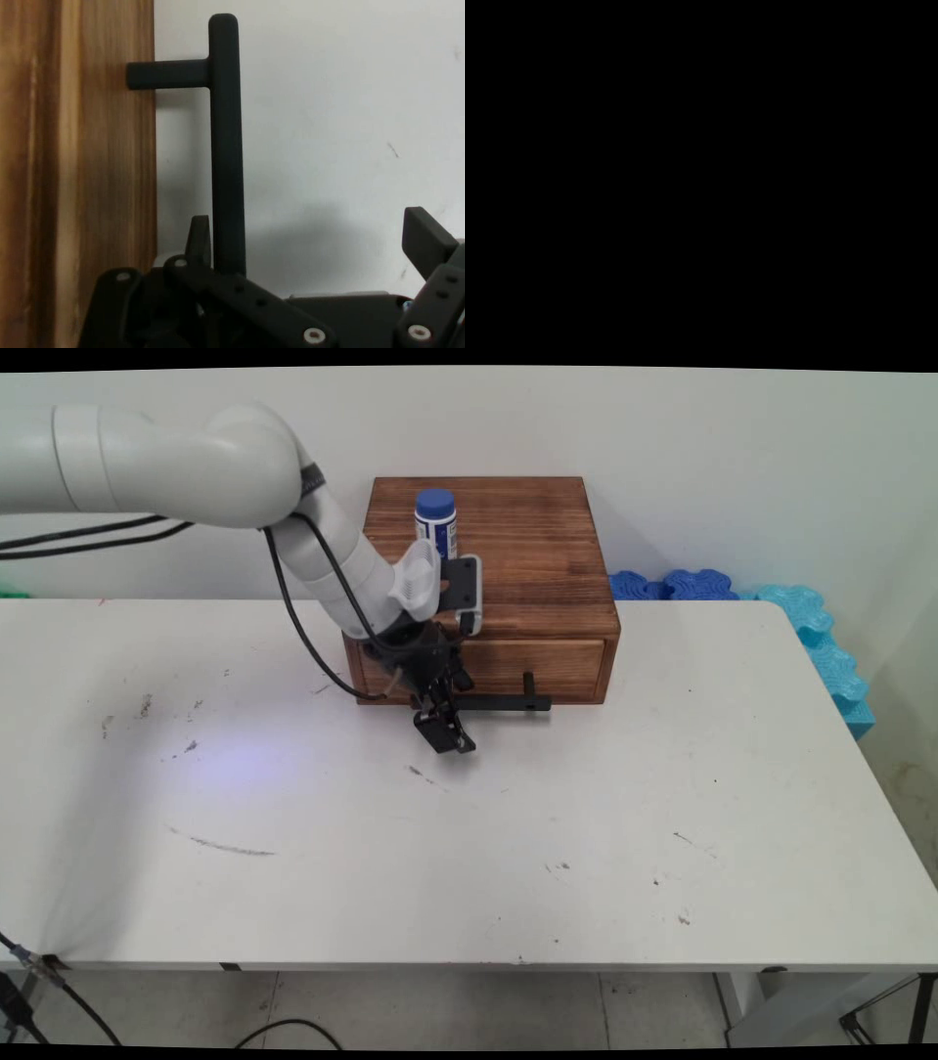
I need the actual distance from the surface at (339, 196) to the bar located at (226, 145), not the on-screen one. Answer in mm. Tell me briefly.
Around 90 mm, point to point.

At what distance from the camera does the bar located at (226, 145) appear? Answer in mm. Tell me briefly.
201 mm from the camera.

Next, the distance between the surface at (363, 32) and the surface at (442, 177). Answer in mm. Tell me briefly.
About 98 mm.

